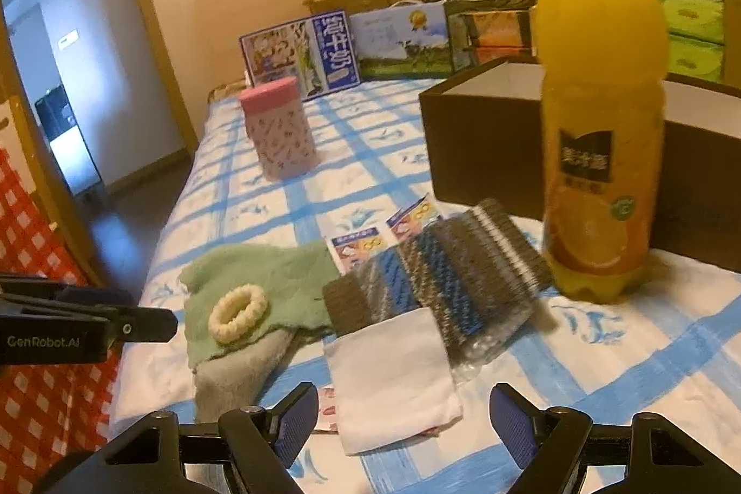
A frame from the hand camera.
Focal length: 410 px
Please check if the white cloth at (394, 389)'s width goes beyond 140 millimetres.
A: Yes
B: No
B: No
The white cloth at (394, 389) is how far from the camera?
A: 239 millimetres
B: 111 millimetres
A: 239 millimetres
